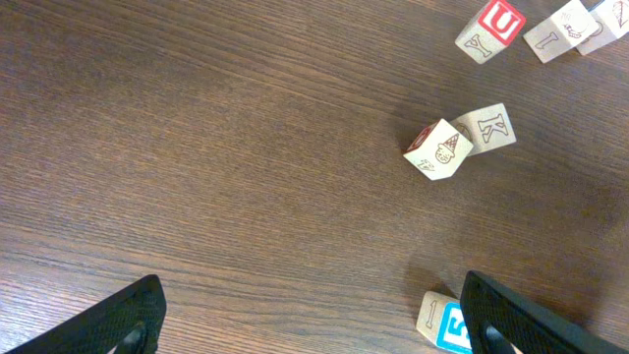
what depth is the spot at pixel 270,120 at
I'd estimate 23.9 cm.
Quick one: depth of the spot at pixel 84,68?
It's 22.6 cm away.
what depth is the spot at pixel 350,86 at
About 25.0 cm from the camera.
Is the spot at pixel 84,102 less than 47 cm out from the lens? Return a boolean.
True
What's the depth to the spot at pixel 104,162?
Roughly 22.1 cm from the viewpoint.
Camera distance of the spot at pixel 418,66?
The spot at pixel 418,66 sits about 25.9 cm away.
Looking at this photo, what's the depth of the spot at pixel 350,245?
23.6 cm from the camera.
